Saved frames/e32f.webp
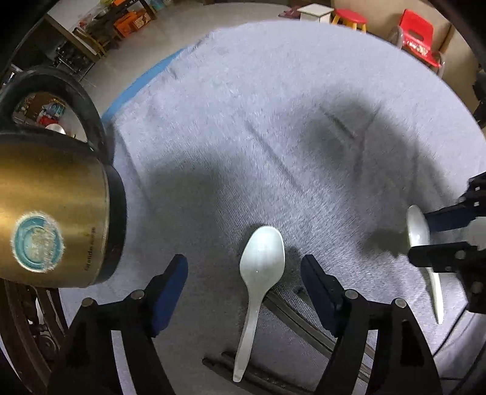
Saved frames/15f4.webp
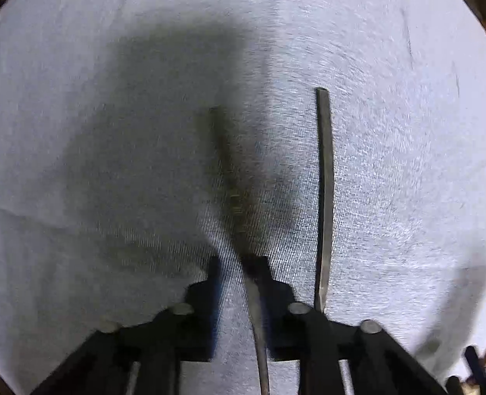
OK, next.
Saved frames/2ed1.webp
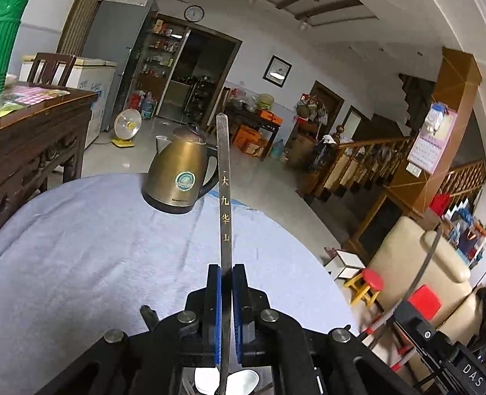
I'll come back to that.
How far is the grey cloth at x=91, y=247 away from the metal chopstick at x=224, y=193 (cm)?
38.6

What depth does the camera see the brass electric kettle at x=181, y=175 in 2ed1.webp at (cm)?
55.3

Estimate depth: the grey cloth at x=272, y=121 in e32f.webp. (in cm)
13.3

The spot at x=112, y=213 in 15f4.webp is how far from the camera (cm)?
11.1

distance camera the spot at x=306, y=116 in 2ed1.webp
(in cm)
473.6

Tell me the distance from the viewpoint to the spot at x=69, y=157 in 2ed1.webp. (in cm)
61.2

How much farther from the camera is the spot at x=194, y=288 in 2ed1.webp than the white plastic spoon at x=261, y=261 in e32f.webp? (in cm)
29.1

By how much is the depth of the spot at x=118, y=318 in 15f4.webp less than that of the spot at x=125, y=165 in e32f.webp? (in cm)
4.7

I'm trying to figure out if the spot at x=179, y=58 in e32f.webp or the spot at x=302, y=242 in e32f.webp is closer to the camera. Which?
spot at x=302, y=242 in e32f.webp

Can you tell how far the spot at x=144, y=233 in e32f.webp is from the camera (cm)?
14.3

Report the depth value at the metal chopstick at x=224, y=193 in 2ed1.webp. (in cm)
11.5

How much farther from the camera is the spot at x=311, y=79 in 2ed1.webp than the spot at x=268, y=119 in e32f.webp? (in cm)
418.7

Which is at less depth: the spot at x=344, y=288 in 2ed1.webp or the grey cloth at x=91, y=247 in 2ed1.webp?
grey cloth at x=91, y=247 in 2ed1.webp

